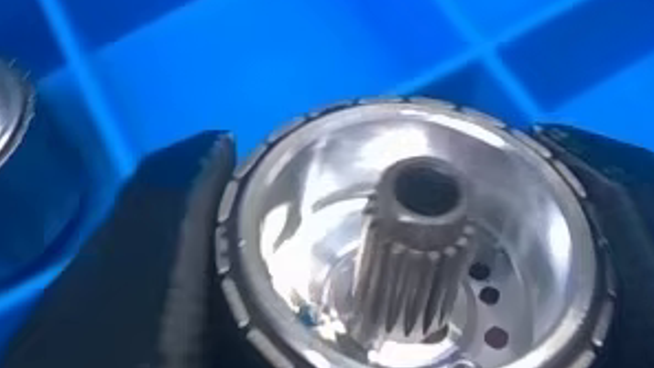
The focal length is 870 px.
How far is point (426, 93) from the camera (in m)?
0.12
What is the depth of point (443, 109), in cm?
8.5
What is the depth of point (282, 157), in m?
0.08
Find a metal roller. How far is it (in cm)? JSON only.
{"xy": [415, 287], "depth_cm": 7.4}
